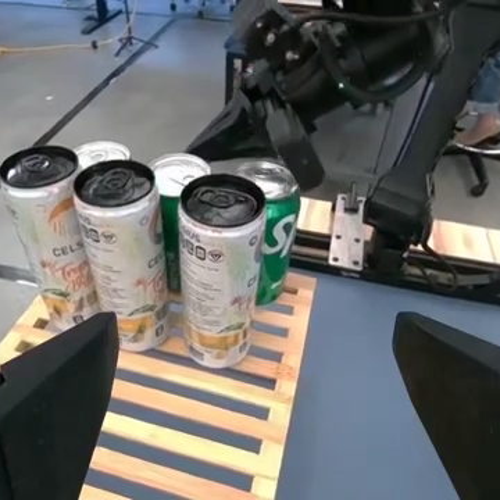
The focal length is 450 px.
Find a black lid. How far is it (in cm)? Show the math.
Position in the image: (221, 199)
Edge pixels: (182, 200), (264, 200)
Size in pixels = 264 − 182 = 82 px
Real size ≈ 5.1 cm
Depth = focal length × real size / size in pixels = 450 × 5.1 / 82 = 28.0 cm
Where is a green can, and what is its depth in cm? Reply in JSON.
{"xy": [264, 172], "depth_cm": 33.6}
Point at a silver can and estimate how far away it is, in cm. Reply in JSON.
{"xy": [36, 174], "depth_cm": 30.5}
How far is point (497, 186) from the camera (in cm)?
216.2
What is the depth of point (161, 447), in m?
0.327
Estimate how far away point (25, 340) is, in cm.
39.8
